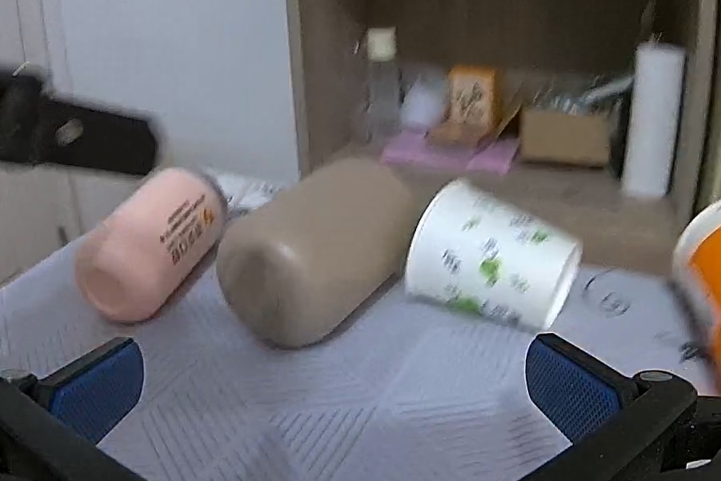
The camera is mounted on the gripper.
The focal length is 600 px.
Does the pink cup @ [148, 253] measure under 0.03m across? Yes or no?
No
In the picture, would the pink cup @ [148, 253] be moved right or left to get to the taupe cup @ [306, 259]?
right
